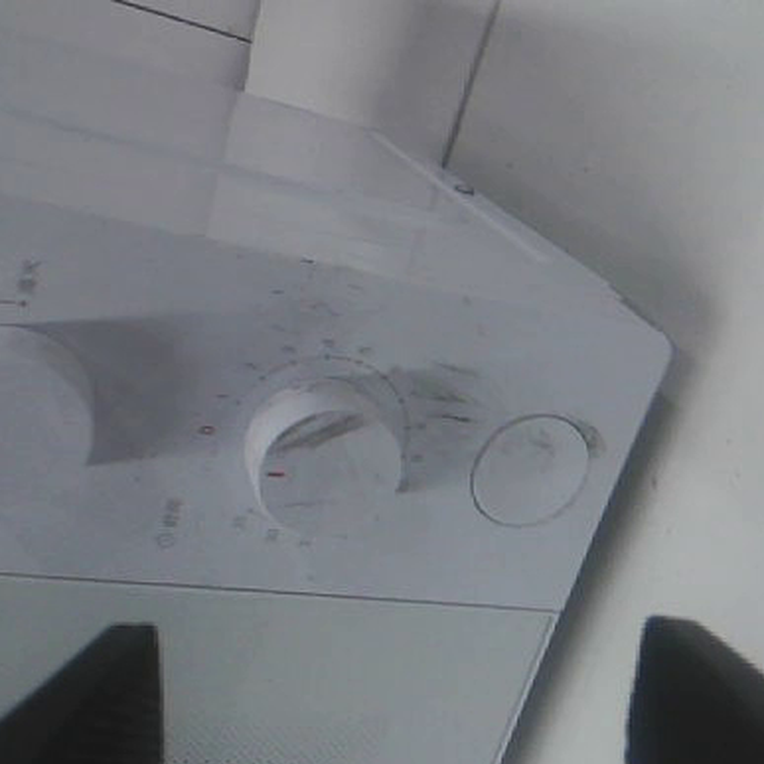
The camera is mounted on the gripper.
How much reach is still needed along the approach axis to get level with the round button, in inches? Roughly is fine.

6 inches.

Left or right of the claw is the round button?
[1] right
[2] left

[1] right

